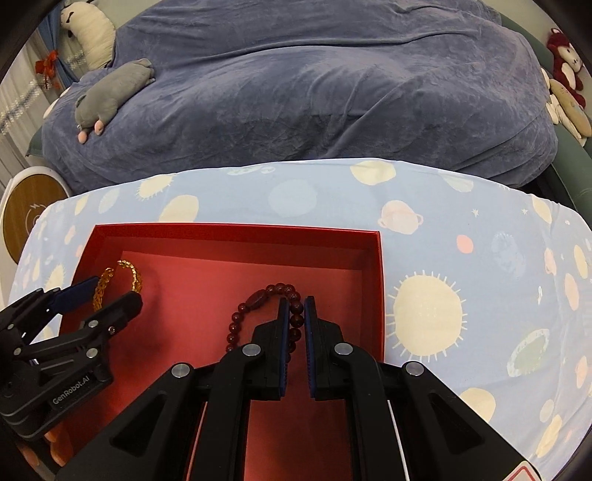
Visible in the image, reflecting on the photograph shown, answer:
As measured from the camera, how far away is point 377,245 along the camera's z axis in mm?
116

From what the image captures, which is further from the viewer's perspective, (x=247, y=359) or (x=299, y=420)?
(x=299, y=420)

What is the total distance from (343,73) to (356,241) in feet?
1.863

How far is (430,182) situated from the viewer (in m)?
0.198

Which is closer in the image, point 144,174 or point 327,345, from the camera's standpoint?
point 327,345

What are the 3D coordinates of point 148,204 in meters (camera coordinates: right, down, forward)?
(-0.173, -0.052, 0.222)

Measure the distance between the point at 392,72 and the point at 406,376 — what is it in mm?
705

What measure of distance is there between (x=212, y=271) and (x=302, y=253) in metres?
0.075

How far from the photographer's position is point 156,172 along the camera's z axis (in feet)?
2.222

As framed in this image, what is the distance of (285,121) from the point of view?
1.772 feet

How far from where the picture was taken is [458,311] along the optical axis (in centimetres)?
13.7

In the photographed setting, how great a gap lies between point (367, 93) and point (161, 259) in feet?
1.895

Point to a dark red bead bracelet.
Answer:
[256,303]

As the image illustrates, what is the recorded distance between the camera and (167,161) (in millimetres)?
642

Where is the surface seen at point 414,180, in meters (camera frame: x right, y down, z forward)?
(0.115, -0.067, 0.199)

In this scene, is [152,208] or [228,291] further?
[152,208]

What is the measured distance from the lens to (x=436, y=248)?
6.42 inches

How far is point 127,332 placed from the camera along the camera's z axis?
0.151m
